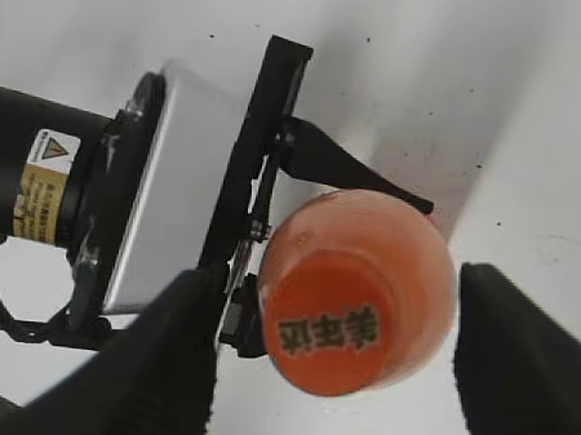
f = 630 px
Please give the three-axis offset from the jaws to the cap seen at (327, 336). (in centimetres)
Left: 0.2 cm, down: 0.9 cm, forward: 0.6 cm
